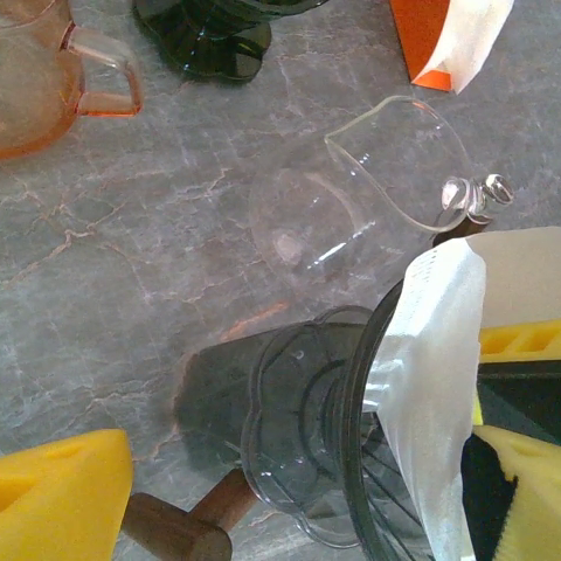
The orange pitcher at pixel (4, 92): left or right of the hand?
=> Left, no doubt.
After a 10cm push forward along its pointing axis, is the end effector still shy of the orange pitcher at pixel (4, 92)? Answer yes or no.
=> Yes.
